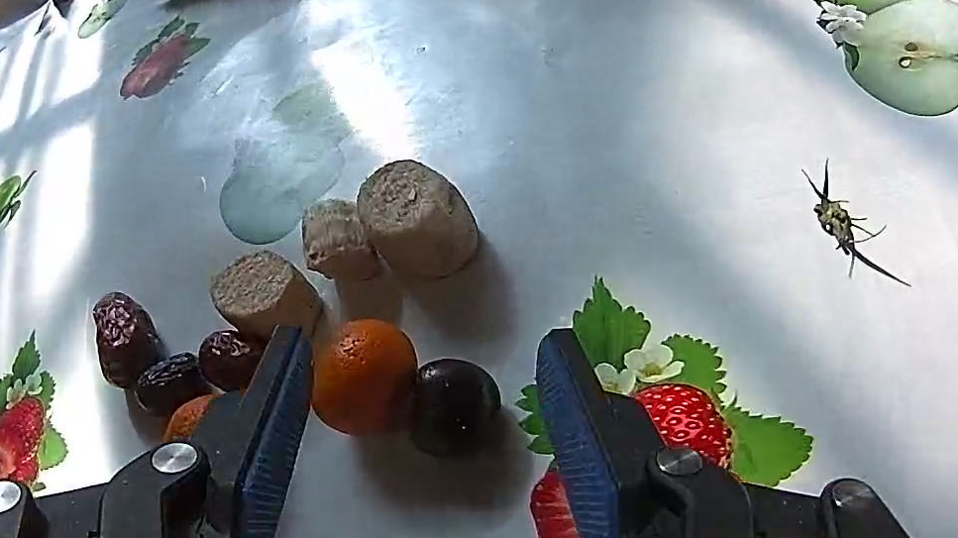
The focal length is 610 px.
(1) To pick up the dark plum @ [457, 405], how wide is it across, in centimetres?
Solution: 2.4cm.
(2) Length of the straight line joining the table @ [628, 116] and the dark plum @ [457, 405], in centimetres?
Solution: 12.0cm.
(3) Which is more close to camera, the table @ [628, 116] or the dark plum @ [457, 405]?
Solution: The dark plum.
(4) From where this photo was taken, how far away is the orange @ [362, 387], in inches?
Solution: 6.0in.
